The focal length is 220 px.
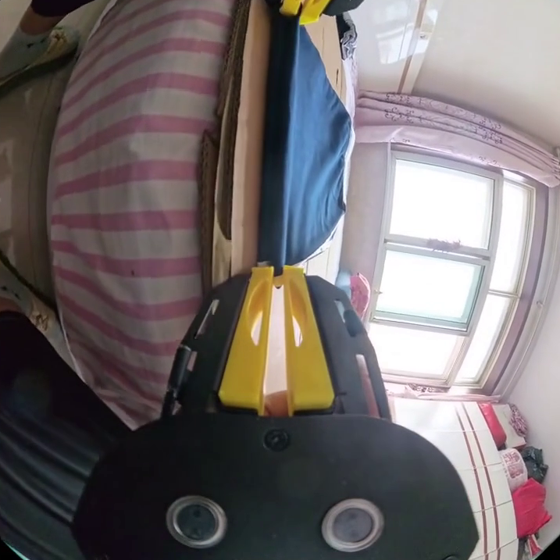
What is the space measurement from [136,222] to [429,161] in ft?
12.432

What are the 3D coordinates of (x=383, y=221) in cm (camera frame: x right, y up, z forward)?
(151.3, 83.5, 291.9)

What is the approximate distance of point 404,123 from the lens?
2.184 m

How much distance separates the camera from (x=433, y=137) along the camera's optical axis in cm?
212.1

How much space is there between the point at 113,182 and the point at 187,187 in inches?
3.76

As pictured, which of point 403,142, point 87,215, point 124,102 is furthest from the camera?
point 403,142

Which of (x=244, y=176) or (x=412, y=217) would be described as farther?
(x=412, y=217)

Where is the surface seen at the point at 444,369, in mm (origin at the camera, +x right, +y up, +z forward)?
(3187, -1755, 3403)

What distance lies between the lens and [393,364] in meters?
3.678

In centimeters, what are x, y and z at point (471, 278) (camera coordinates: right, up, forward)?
(321.7, -1.1, 288.4)

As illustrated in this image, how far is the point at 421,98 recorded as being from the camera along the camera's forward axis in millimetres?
1941

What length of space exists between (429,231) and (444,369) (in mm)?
2686

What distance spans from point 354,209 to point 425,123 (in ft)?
5.279

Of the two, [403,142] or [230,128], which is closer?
[230,128]

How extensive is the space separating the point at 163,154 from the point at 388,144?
332.8cm

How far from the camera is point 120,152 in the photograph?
0.590 feet

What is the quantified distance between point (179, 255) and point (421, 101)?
3.520 metres

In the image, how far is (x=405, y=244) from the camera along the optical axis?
10.192 feet

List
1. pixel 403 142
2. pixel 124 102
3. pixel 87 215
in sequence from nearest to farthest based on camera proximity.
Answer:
pixel 124 102 < pixel 87 215 < pixel 403 142

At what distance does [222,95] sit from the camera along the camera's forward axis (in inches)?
7.02

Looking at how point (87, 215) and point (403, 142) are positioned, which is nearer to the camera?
point (87, 215)

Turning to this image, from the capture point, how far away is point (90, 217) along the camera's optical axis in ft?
0.725

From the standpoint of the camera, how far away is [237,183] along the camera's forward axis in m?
0.197
